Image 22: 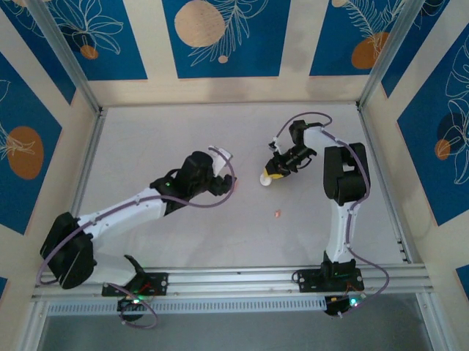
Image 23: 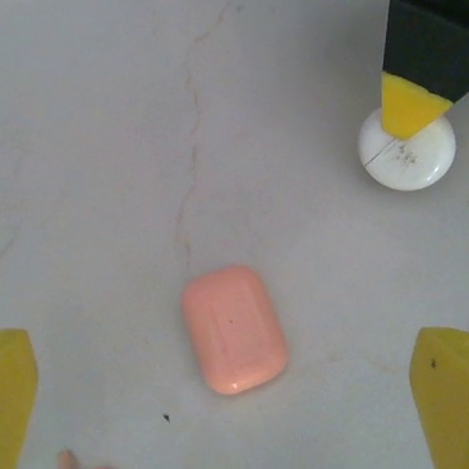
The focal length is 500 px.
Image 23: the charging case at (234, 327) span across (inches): 1.7
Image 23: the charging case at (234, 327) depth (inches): 9.7
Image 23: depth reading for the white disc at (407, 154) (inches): 10.4
